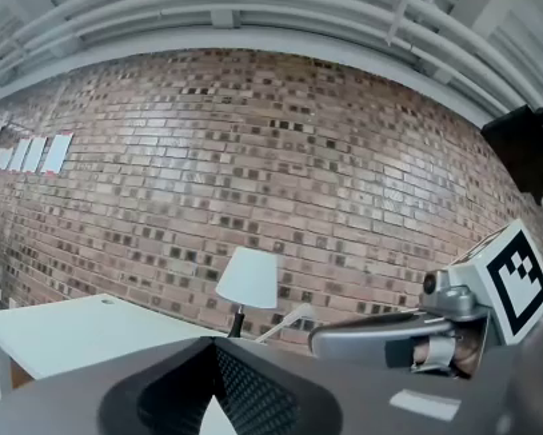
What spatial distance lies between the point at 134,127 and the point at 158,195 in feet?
1.56

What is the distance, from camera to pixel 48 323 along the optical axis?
0.28 metres

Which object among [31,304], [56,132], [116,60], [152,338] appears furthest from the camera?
[116,60]

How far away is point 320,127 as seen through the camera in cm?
102.9

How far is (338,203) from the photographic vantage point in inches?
37.24

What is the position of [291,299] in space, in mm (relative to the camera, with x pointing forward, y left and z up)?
(824, -95, -340)

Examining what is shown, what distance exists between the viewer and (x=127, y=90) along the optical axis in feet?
3.18

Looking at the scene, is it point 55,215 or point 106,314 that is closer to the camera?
point 106,314

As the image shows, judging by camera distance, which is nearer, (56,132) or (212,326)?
(212,326)

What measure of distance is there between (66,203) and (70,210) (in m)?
0.06

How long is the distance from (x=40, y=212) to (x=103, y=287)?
0.72 meters

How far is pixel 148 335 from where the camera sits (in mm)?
498

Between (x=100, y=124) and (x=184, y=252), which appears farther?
(x=100, y=124)

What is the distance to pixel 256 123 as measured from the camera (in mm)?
990

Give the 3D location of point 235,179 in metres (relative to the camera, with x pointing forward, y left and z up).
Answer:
(0.907, 0.159, 0.176)

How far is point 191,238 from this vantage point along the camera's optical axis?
2.691 ft

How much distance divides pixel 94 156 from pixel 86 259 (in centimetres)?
60.7

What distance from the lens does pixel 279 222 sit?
889 millimetres

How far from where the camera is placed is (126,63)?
3.371 ft

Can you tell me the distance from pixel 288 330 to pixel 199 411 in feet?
2.71

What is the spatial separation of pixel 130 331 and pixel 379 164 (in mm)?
1300

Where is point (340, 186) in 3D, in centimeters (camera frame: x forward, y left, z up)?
(96.7, -32.5, 14.6)

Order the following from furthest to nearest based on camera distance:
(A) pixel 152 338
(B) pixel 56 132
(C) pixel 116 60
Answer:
(C) pixel 116 60, (B) pixel 56 132, (A) pixel 152 338
